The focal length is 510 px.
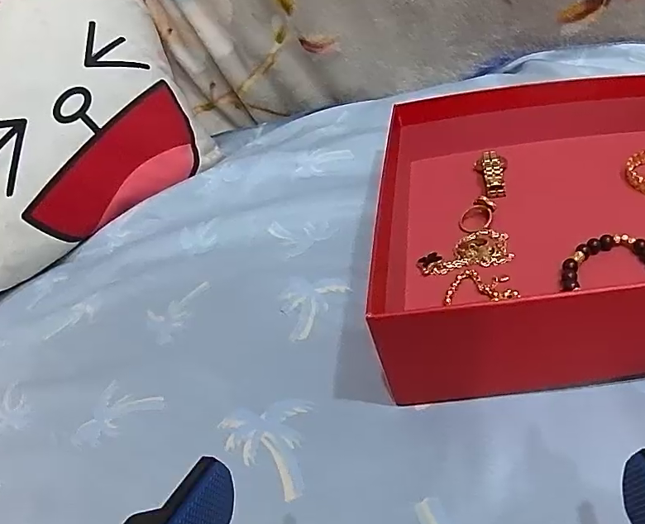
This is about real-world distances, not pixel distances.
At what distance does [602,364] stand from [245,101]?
48.9 cm

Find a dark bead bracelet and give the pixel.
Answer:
(614, 260)

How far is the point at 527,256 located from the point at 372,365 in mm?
104

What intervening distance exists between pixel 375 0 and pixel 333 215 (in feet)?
0.77

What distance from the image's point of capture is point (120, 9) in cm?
46.4

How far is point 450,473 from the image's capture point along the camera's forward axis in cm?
16.2

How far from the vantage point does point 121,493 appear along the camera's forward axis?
0.19 metres

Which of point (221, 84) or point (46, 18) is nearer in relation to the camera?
point (46, 18)

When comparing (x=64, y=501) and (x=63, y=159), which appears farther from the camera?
(x=63, y=159)

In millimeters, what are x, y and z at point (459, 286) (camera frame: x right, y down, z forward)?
(68, 12, 247)

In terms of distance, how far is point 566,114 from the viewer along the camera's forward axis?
338 millimetres

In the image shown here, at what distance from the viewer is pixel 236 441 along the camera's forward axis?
0.20m

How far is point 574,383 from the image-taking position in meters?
0.17

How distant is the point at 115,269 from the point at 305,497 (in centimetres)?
26.5

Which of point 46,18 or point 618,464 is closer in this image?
point 618,464

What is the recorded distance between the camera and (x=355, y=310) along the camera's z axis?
0.26 metres

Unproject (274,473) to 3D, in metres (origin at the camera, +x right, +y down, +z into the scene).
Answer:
(-0.020, 0.079, 0.181)

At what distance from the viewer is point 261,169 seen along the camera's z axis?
16.06 inches

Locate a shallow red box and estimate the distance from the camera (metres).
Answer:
(631, 345), 0.160 metres
